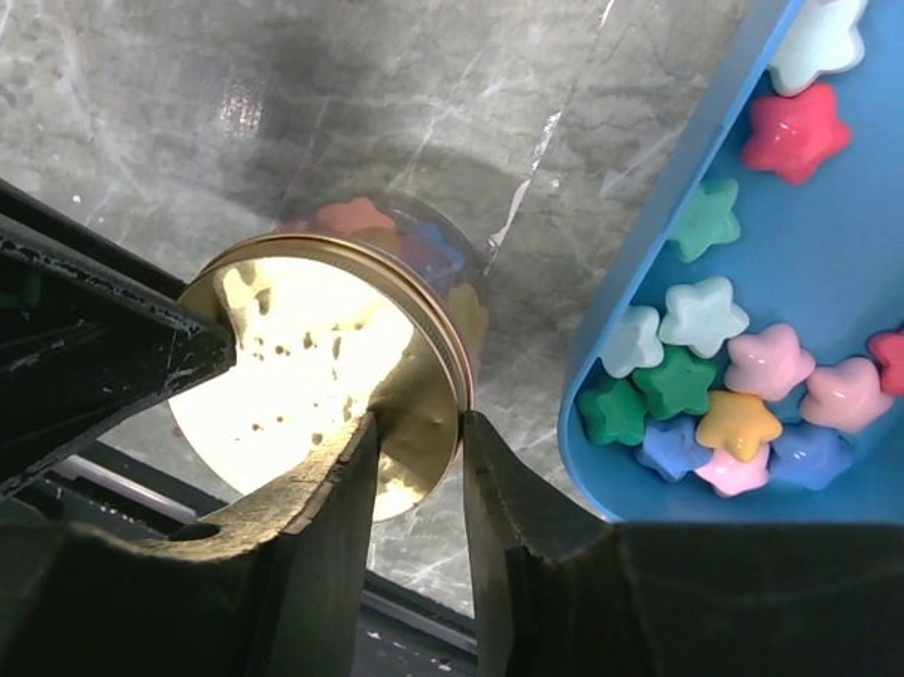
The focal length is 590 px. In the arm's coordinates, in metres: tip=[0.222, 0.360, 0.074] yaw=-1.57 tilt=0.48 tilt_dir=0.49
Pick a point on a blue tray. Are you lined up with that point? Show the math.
Blue tray: at (816, 261)
Spot straight below the gripper: (417, 426)
Gap right in the picture ≈ 0.100 m
Gap up in the picture ≈ 0.033 m
Picture right, in the arm's axes = (cos(yaw), sin(yaw)) = (cos(-1.57), sin(-1.57)) = (0.001, -1.000)
Picture up, in the arm's axes = (-sin(yaw), cos(yaw)) = (1.000, 0.001)
Move = gap right · picture right + gap up · picture up = 0.100 · (0.001, -1.000) + 0.033 · (1.000, 0.001) = (0.033, -0.100) m
Target = tip + move = (0.222, 0.360) + (0.033, -0.100) = (0.255, 0.260) m
Length of the move = √(0.033² + (-0.100)²) = 0.105 m
Lined up (within 0.02 m)? 0.105 ≥ 0.02, so no
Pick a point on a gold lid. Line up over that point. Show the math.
Gold lid: at (343, 338)
Spot straight below the gripper: (417, 426)
Gap right in the picture ≈ -0.018 m
Gap up in the picture ≈ 0.024 m
Picture right, in the arm's axes = (cos(yaw), sin(yaw)) = (cos(-1.57), sin(-1.57)) = (0.001, -1.000)
Picture up, in the arm's axes = (-sin(yaw), cos(yaw)) = (1.000, 0.001)
Move = gap right · picture right + gap up · picture up = -0.018 · (0.001, -1.000) + 0.024 · (1.000, 0.001) = (0.024, 0.018) m
Target = tip + move = (0.222, 0.360) + (0.024, 0.018) = (0.246, 0.378) m
Length of the move = √(0.024² + 0.018²) = 0.030 m
Lined up to begin with (within 0.02 m)? 0.030 ≥ 0.02, so no
